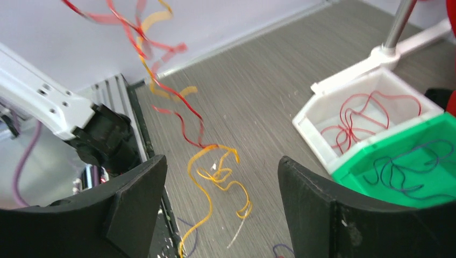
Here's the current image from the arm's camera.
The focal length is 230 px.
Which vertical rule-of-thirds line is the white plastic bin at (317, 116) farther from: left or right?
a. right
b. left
b. left
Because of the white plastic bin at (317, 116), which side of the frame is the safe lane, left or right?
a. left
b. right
a. left
